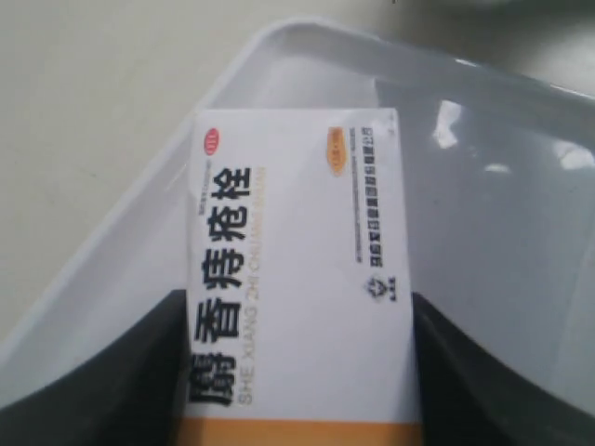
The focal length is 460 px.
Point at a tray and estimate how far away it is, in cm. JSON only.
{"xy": [482, 203], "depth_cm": 19.4}
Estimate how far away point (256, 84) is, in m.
0.238
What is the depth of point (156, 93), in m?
0.242
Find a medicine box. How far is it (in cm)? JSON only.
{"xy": [297, 268], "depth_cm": 10.1}
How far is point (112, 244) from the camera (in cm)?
19.3
